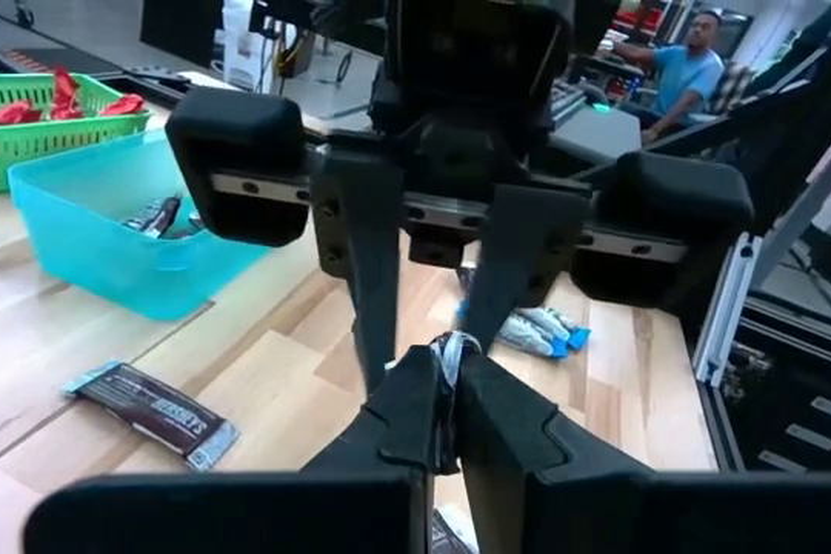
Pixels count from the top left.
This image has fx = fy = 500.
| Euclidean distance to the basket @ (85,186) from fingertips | 35 centimeters |
